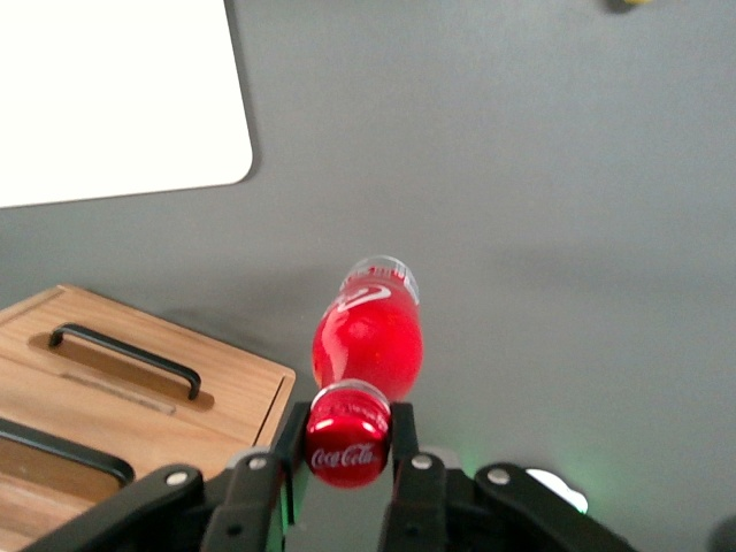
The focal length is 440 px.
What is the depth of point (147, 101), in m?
0.508
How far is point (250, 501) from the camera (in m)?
0.092
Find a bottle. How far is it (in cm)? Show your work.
Position in the image: (366, 347)
Edge pixels: (313, 367), (416, 376)
Apparent span = sqrt((416 - 313)**2 + (376 - 367)**2) = 103 px
True span ~ 4.5 cm
Depth = focal length * true span / apparent span = 440 * 4.5 / 103 = 19.2 cm
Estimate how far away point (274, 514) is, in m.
0.101
